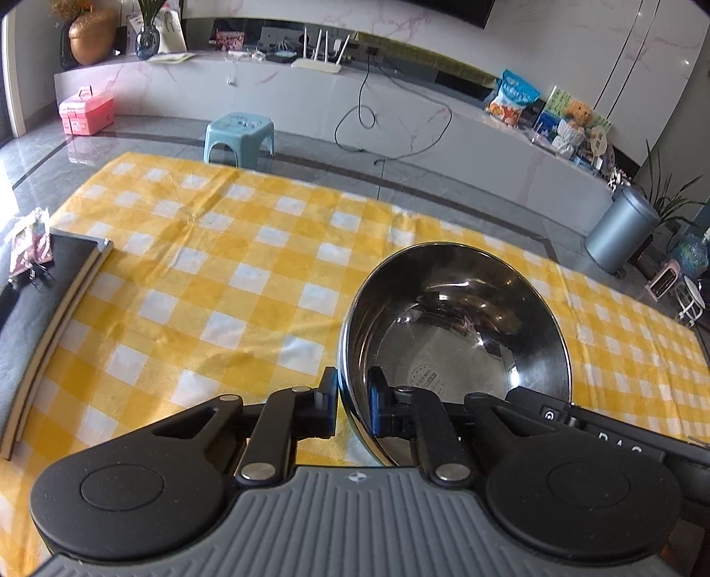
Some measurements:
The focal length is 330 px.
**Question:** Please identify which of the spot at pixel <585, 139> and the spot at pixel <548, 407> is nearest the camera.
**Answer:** the spot at pixel <548, 407>

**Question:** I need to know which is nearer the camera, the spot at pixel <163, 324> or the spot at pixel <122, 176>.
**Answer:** the spot at pixel <163, 324>

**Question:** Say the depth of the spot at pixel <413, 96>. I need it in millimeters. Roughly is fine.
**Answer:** 1110 mm

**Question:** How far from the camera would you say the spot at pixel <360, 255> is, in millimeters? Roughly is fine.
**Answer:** 323 mm

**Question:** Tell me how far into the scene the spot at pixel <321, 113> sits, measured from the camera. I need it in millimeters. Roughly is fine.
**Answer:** 1207 mm

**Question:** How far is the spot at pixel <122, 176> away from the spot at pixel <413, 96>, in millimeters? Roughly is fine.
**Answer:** 1131 mm

